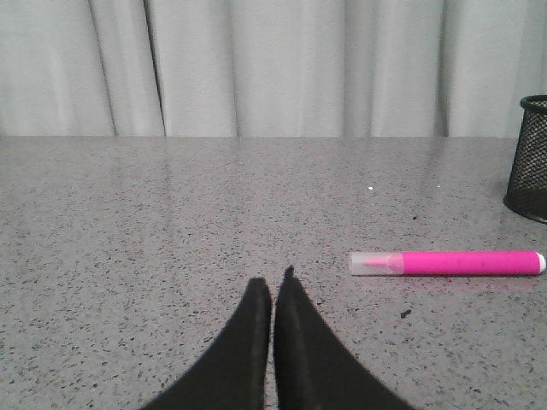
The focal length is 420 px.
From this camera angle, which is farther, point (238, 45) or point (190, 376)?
point (238, 45)

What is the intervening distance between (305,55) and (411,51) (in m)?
0.14

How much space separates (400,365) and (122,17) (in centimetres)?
52.5

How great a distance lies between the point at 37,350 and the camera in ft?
0.74

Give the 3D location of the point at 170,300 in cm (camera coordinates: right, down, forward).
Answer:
(-6.5, 7.0, 26.4)

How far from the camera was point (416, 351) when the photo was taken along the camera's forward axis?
22.4 cm

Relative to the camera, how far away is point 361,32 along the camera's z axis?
1.911 ft

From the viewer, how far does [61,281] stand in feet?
0.93

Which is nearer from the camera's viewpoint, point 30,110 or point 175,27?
point 175,27

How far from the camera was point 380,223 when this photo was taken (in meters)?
0.36

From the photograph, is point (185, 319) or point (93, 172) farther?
point (93, 172)

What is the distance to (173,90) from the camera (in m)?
0.59

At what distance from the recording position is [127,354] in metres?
0.22

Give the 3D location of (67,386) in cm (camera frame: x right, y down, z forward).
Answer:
(-9.9, 9.5, 20.4)

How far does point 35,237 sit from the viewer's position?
0.34m

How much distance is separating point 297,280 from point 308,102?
1.653ft

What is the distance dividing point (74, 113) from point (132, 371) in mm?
484
